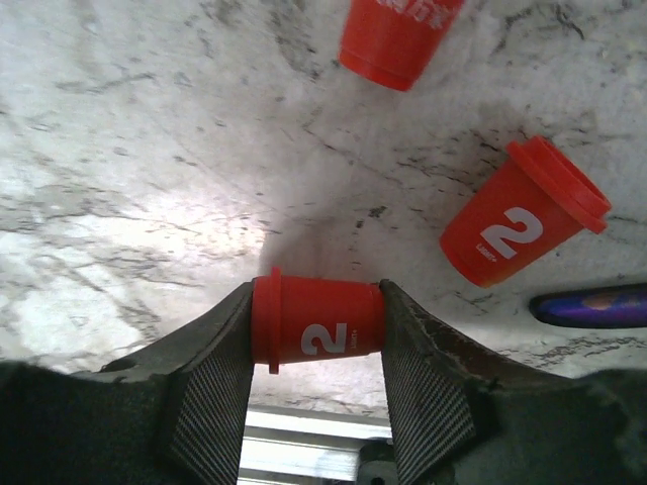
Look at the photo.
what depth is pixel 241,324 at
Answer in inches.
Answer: 4.3 in.
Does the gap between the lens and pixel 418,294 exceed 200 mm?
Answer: Nope.
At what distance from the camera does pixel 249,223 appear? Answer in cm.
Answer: 15.2 cm.
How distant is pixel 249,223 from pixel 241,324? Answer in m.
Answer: 0.052 m.
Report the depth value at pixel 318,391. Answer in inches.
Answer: 7.1 in.
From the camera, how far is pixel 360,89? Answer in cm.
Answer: 13.0 cm.
